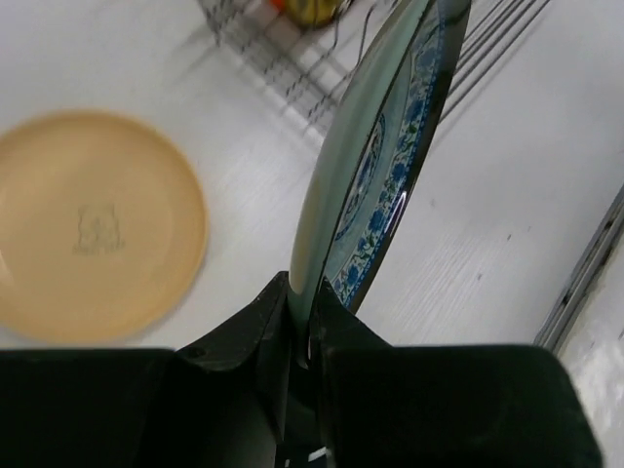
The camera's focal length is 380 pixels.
Q1. Is the point at [367, 28] less than 82 cm away from where the picture was taken?
A1. yes

Q2. Measure the point at [262, 173] to the point at [367, 28], straight line. Round it.
A2. about 21 cm

Q3. What's the range from the camera to the point at [577, 142]? Round it.
A3. about 47 cm

Q4. distance camera the point at [383, 331]
Round it.
A4. about 38 cm

Q5. Tell me how far it is between the point at [441, 198] and the point at [577, 142]. Round it.
A5. about 21 cm

